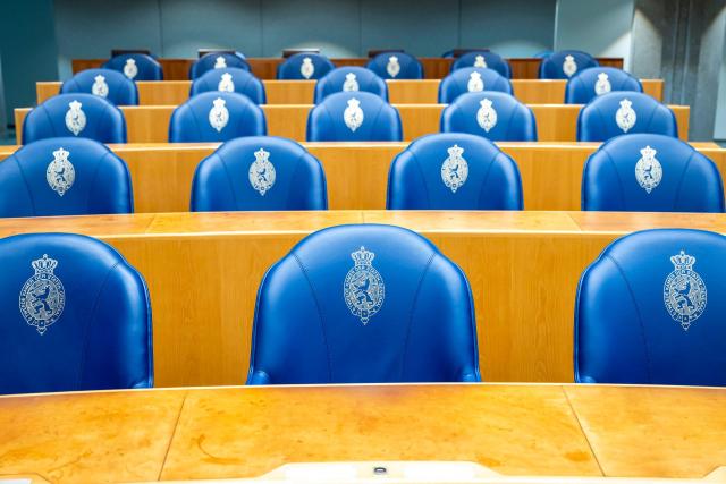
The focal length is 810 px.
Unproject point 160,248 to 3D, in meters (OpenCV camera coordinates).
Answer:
(-0.59, 0.02, 2.38)

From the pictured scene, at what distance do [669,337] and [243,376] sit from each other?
1229mm

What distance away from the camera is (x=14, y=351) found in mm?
1818

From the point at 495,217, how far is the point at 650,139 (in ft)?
2.87

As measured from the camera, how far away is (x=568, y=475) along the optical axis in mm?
1182

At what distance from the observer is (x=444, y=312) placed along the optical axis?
1.83m

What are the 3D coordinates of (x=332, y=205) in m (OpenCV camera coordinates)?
(-0.15, -0.18, 3.96)

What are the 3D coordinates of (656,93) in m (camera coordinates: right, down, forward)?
(2.59, -1.31, 7.17)

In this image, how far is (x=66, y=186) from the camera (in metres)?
3.05

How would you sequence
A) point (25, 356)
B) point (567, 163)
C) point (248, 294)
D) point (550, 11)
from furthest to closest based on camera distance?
point (550, 11), point (567, 163), point (248, 294), point (25, 356)

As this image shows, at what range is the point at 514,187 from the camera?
3.05 metres

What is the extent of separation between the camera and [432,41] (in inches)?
520

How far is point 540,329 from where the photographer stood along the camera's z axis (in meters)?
2.41

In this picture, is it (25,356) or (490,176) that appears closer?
(25,356)

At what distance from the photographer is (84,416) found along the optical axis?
53.5 inches

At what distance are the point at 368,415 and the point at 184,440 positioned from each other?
302mm

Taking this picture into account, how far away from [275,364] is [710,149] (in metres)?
2.87

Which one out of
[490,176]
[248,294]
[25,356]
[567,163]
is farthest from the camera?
[567,163]

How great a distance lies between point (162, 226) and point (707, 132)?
8.36 m

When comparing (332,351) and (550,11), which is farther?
(550,11)

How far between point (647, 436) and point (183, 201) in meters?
2.86

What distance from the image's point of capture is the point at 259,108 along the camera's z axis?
4.57m

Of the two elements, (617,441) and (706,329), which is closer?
(617,441)
